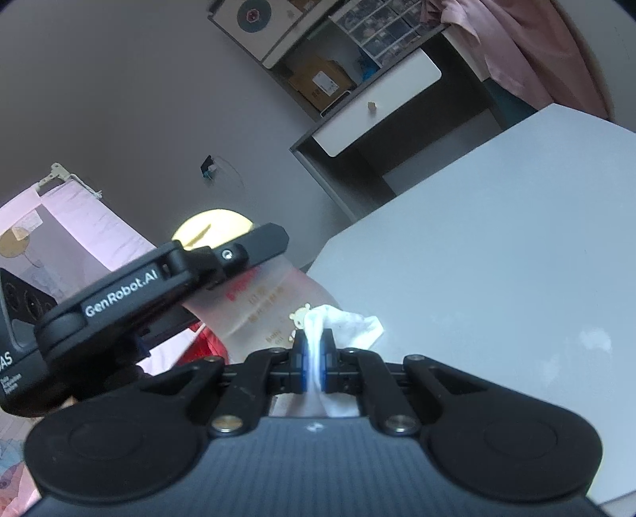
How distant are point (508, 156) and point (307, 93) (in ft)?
4.722

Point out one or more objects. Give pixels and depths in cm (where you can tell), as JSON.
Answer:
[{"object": "translucent bottle", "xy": [258, 302], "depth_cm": 15.9}, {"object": "crumpled white wipe", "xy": [350, 322]}, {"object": "yellow domed cap", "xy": [213, 227], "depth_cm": 16.0}]

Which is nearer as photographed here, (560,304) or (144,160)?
(560,304)

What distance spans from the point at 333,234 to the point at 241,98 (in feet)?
3.833

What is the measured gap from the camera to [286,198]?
82.77 inches

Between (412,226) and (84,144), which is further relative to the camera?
(84,144)

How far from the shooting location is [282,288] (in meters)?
0.167

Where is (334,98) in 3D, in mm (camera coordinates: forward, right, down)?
(1364, 99, -887)

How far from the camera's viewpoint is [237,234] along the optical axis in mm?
162

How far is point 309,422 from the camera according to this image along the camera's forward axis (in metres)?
0.055

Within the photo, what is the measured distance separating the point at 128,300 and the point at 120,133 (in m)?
2.958

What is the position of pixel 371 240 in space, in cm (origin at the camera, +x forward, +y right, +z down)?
(34.4, 6.5, -3.2)

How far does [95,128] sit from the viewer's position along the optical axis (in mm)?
2112

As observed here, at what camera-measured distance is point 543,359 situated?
0.083 m

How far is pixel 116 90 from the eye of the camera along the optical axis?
1.816m

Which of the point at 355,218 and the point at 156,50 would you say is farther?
the point at 156,50

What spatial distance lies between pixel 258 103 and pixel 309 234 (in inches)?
40.40

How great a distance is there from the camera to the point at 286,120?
172.2 centimetres
